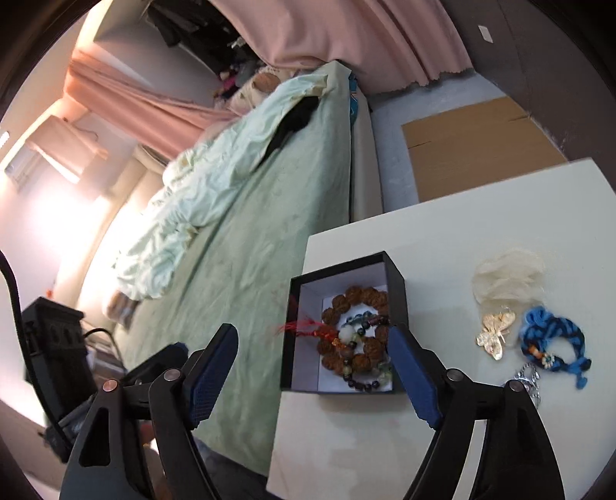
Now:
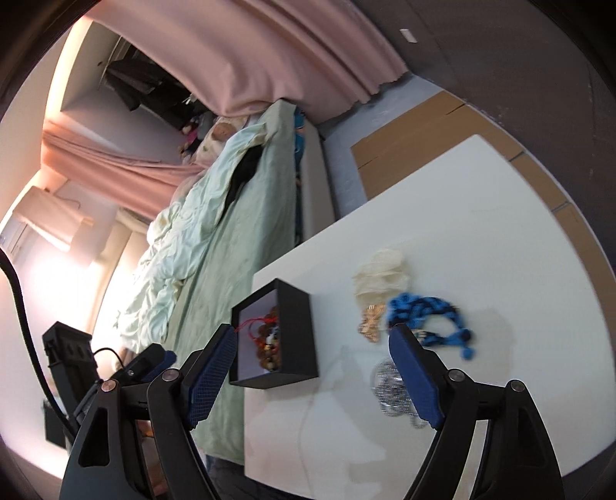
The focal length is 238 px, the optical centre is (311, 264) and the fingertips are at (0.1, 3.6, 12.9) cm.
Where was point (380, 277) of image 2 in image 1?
[523, 283]
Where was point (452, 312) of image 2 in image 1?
[578, 338]
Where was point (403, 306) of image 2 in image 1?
[540, 323]
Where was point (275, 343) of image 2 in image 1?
[357, 339]
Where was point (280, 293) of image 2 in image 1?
[387, 271]
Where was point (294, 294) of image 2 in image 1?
[396, 275]
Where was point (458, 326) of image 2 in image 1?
[579, 353]
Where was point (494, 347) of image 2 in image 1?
[605, 382]
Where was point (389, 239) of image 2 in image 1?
[510, 236]
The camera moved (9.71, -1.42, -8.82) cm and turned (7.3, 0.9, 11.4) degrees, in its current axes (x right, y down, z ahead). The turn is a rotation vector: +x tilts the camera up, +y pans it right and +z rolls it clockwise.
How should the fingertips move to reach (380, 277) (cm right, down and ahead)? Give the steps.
Match in image 1: (523, 283)
Lens distortion: too large to triangulate
Depth by eye ~ 21.7 cm
Right of the camera ~ 6.5 cm
Down from the camera ~ 1.2 cm
From the fingertips = (right, down, depth) - fingertips = (6.5, 1.2, 21.7) - (0.1, 3.6, 12.9) = (6.4, -2.4, 8.8) cm
Between the fingers? no
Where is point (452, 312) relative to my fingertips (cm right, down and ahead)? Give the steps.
Match in image 1: (578, 338)
Lens distortion: too large to triangulate
Depth by eye ~ 16.9 cm
Right of the camera ~ 11.6 cm
Down from the camera ~ 3.9 cm
From the fingertips = (right, down, depth) - fingertips = (11.6, 3.9, 16.9) - (0.1, 3.6, 12.9) = (11.5, 0.3, 4.0) cm
Between the fingers? no
